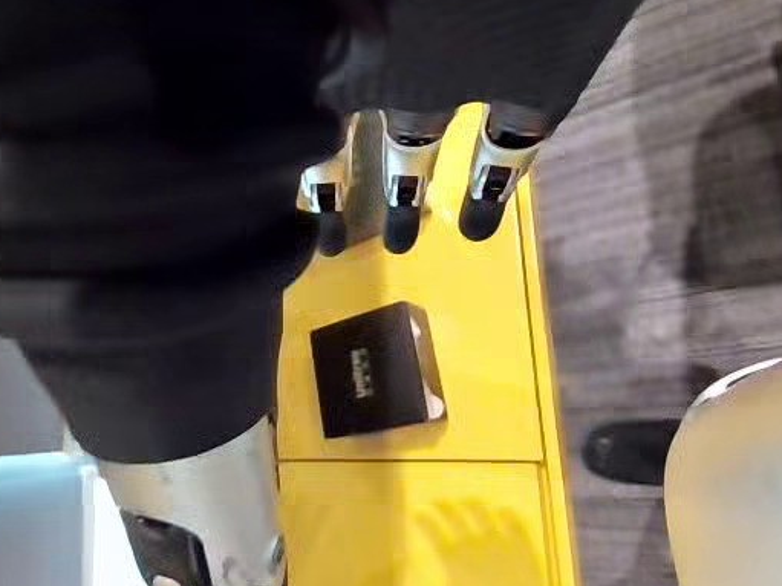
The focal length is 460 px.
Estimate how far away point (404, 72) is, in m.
0.06
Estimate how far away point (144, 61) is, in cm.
4.1
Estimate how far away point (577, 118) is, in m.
0.61
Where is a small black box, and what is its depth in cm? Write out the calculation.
Pixel: (375, 367)
Edges: (363, 313), (386, 430)
Size in the image = sqrt((386 - 363)^2 + (430 - 313)^2) = 119 px
True size: about 10.8 cm
Distance = focal length * true size / size in the image = 460 * 10.8 / 119 = 41.7 cm
